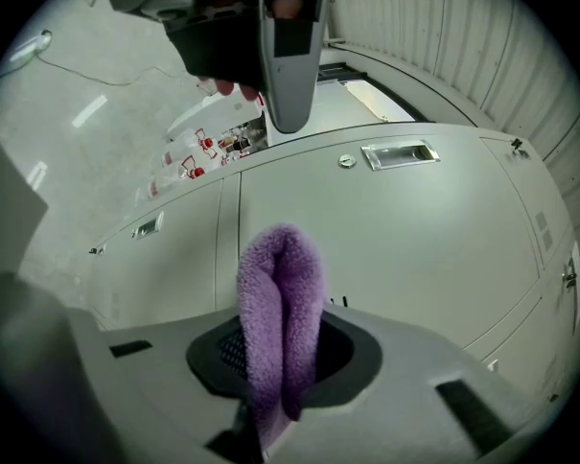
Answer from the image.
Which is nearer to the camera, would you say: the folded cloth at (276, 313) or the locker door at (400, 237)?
the folded cloth
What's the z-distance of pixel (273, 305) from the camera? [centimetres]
6.7 centimetres
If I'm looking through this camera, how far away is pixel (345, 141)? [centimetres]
17.2 centimetres
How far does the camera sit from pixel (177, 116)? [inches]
41.1 inches
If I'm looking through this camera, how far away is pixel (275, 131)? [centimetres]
144.6 centimetres
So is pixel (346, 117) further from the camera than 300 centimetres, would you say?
no
